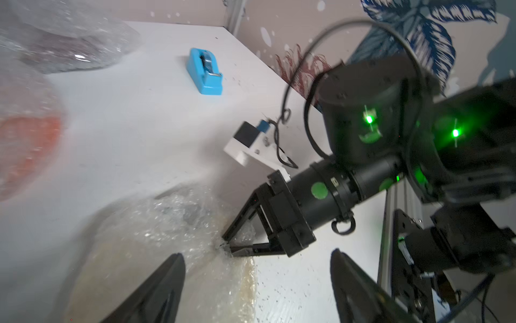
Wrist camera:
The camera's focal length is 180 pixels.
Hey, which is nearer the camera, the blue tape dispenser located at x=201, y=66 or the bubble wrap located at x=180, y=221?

The closer one is the bubble wrap.

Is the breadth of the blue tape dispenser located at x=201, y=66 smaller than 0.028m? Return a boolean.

false

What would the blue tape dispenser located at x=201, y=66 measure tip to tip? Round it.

My estimate is 11cm.

